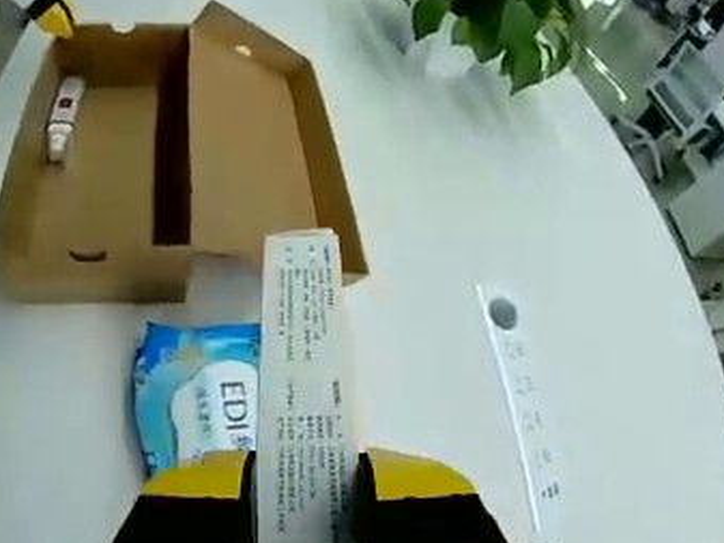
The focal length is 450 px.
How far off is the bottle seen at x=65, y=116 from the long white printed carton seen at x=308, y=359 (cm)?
~41.5 centimeters
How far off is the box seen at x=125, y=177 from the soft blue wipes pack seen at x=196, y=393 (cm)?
~23.8 centimeters
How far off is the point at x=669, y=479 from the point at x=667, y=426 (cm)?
~8.2 centimeters
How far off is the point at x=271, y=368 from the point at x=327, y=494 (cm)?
~4.0 centimeters
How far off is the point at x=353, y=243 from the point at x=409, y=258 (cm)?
~9.4 centimeters
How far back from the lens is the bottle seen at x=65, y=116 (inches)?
~14.6 inches
